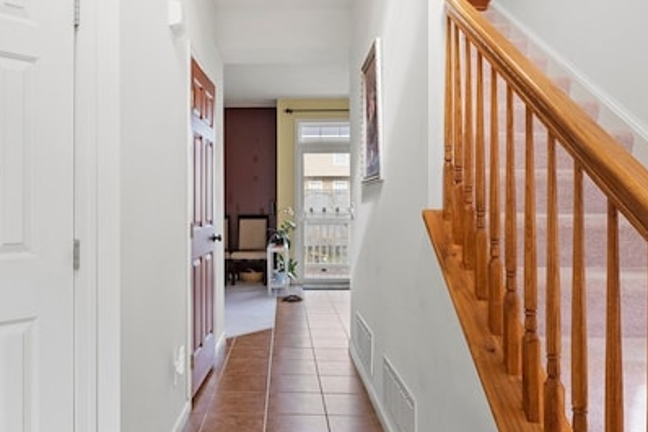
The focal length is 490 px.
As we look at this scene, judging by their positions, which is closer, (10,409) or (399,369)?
(10,409)

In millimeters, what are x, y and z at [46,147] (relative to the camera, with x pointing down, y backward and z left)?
(-204, -1374, 825)

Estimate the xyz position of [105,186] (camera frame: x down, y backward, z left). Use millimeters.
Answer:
(-93, -1487, 697)

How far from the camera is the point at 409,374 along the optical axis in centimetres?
206

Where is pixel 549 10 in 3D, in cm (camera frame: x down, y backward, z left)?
(-119, -311, -129)

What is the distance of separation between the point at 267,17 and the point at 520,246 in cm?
300

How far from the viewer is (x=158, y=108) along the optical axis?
6.88 ft

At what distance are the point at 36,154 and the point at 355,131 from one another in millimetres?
2620

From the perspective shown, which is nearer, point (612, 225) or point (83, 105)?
point (612, 225)

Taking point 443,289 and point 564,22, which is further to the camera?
point 564,22

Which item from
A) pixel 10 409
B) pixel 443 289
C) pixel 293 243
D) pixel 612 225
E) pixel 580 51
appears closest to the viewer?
pixel 612 225

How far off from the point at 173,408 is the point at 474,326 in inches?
61.4

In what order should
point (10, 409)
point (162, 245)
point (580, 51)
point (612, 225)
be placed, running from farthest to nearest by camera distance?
point (580, 51)
point (162, 245)
point (10, 409)
point (612, 225)

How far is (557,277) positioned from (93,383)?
1315mm

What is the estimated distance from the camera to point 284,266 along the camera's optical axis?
706 cm

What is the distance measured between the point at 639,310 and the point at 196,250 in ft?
7.29

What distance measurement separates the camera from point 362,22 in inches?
137

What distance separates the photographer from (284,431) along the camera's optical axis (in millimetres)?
2466

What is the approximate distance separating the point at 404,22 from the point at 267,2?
77.1 inches

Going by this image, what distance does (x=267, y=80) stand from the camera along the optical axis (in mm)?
6527

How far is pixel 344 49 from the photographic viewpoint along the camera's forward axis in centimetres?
416

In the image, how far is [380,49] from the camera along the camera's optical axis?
9.06 ft

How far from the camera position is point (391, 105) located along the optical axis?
252 centimetres
